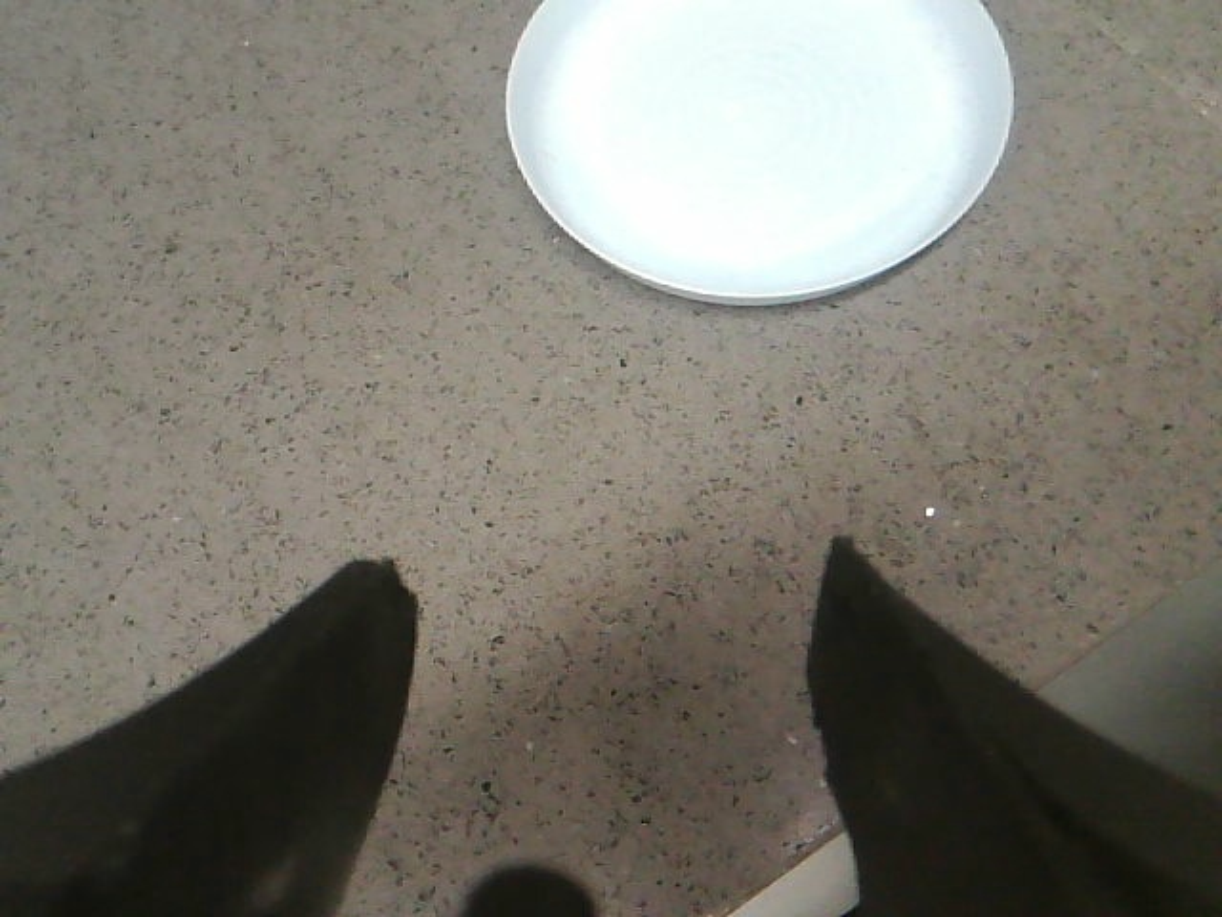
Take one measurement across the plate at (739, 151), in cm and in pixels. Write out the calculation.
Physical size ≈ 17.4 cm
Opposite edges: (514, 152), (1001, 152)
Size in the image = 1001 − 514 = 487 px
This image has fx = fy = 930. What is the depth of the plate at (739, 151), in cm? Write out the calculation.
Depth = focal length × physical size ÷ size in the image = 930 × 17.4 ÷ 487 = 33.2 cm
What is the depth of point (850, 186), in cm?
34.5
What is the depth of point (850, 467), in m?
0.30
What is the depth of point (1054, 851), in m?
0.07
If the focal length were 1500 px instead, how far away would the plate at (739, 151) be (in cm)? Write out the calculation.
Depth = focal length × physical size ÷ size in the image = 1500 × 17.4 ÷ 487 = 53.6 cm
